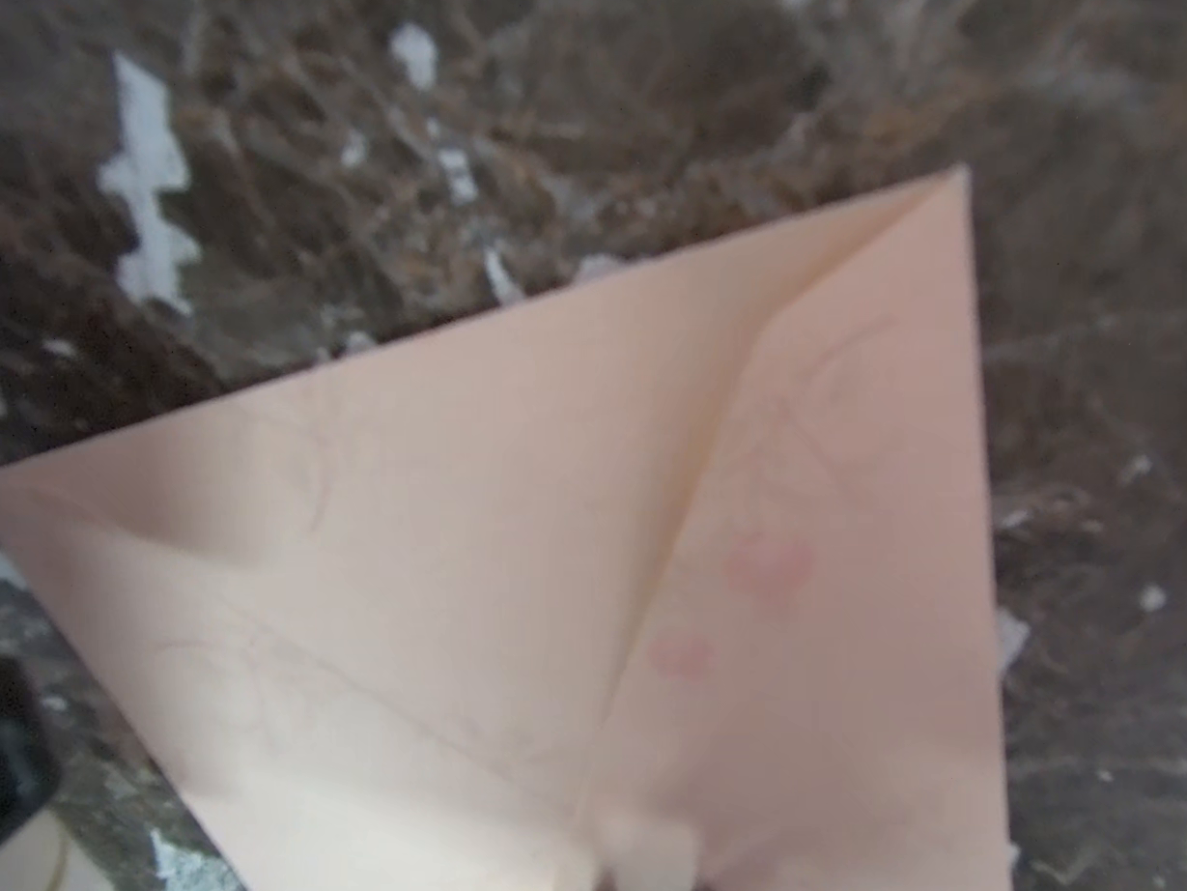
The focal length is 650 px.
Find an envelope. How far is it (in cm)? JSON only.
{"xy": [524, 610], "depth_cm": 7.5}
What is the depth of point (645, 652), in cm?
7.5
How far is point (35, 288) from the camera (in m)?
0.067
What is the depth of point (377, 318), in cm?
6.5
